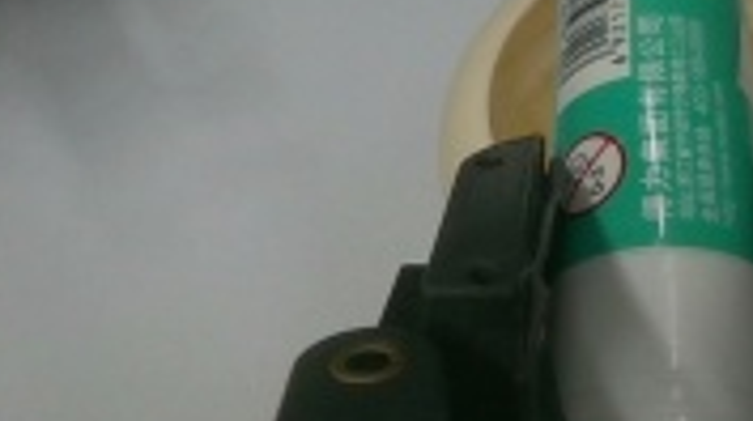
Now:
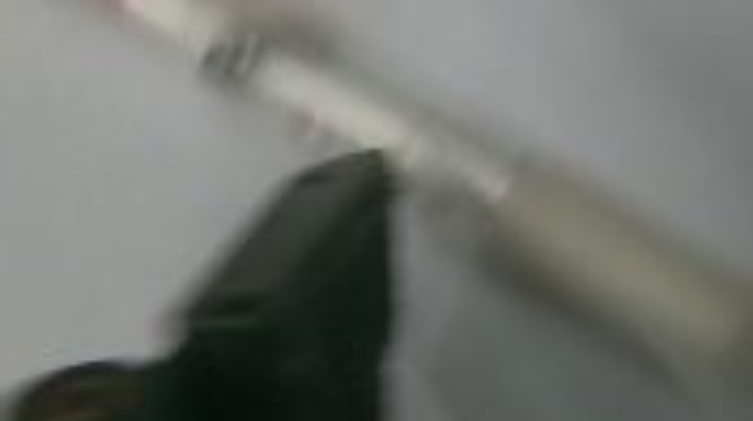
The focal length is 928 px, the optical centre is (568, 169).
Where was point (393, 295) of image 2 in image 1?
on the gripper
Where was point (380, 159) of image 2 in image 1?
on the gripper
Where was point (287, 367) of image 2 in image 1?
on the gripper
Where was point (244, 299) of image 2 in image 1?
on the gripper
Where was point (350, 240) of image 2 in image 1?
on the gripper
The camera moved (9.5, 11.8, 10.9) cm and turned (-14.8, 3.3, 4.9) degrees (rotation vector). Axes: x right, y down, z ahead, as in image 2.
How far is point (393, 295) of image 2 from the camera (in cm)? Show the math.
In image 1: it moves with the camera, so can't triangulate
Depth by eye ≈ 10.5 cm
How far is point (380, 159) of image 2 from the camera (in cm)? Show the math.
In image 1: it moves with the camera, so can't triangulate
Depth by eye ≈ 11.0 cm
